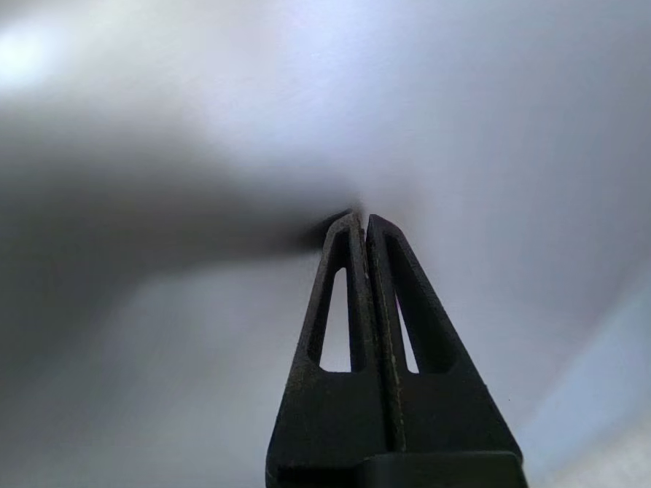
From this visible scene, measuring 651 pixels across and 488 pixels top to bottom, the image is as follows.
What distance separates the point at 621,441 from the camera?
3.133ft

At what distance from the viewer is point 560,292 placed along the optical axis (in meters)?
0.466

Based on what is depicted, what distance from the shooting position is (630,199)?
41.5 centimetres

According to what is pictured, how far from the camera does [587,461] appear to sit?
0.963 metres
